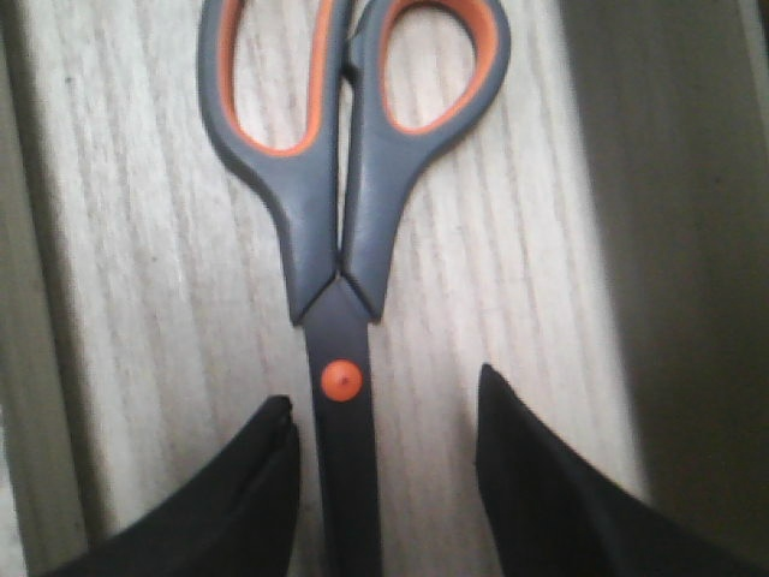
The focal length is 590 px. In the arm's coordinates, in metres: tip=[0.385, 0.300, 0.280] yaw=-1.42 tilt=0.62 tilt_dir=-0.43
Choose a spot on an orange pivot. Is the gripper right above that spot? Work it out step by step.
Orange pivot: at (343, 378)
Going straight down, the gripper lands at: (353, 424)
Gap right in the image ≈ -0.003 m
Gap up in the image ≈ 0.011 m
Image right, in the arm's axes = (cos(yaw), sin(yaw)) = (cos(-1.42), sin(-1.42)) = (0.150, -0.989)
Image up, in the arm's axes = (-sin(yaw), cos(yaw)) = (0.989, 0.150)
Move = gap right × image right + gap up × image up = -0.003 × (0.150, -0.989) + 0.011 × (0.989, 0.150) = (0.010, 0.005) m
New position = tip + move = (0.385, 0.300) + (0.010, 0.005) = (0.395, 0.305) m
Length of the move = √(0.010² + 0.005²) = 0.011 m
Lined up (within 0.02 m)? 0.011 < 0.02, so yes
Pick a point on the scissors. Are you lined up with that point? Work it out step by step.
Scissors: at (334, 279)
Going straight down, the gripper lands at: (353, 424)
Gap right in the image ≈ -0.005 m
Gap up in the image ≈ 0.034 m
Image right, in the arm's axes = (cos(yaw), sin(yaw)) = (cos(-1.42), sin(-1.42)) = (0.150, -0.989)
Image up, in the arm's axes = (-sin(yaw), cos(yaw)) = (0.989, 0.150)
Move = gap right × image right + gap up × image up = -0.005 × (0.150, -0.989) + 0.034 × (0.989, 0.150) = (0.033, 0.010) m
New position = tip + move = (0.385, 0.300) + (0.033, 0.010) = (0.418, 0.310) m
Length of the move = √(0.033² + 0.010²) = 0.034 m
Lined up (within 0.02 m)? 0.034 ≥ 0.02, so no
